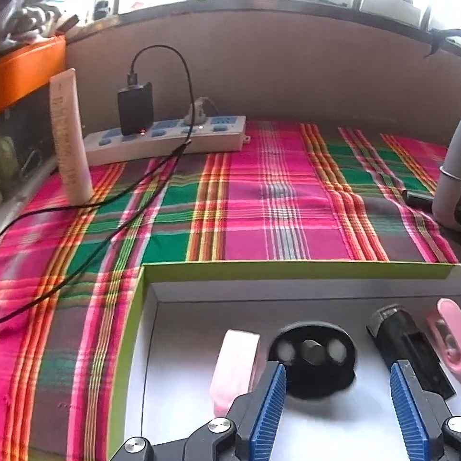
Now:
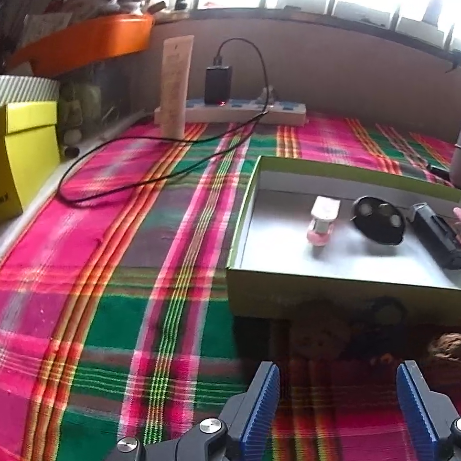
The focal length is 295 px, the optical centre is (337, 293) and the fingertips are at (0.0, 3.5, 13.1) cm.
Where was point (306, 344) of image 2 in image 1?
out of view
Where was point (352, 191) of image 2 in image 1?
[288, 290]
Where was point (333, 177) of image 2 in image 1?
[258, 279]
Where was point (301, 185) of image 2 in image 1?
[215, 293]
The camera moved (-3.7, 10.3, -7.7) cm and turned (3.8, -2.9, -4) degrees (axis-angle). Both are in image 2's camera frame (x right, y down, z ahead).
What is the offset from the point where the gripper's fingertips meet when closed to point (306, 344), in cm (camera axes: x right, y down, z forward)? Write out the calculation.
Match in image 1: out of view, so can't triangulate
Depth by eye ≈ 14.0 cm
Right of the camera = (x - centre x) · depth / focal length = (306 - 337) · 14.0 / 295 = -1.5 cm
Down from the camera = (y - centre y) · depth / focal length = (344 - 293) · 14.0 / 295 = 2.4 cm
From the fingertips = (right, down, depth) - fingertips = (-1.5, 2.4, 14.0) - (0.0, 3.5, 13.1) = (-1.5, -1.1, 0.9) cm
Is that point where the fingertips would close? maybe
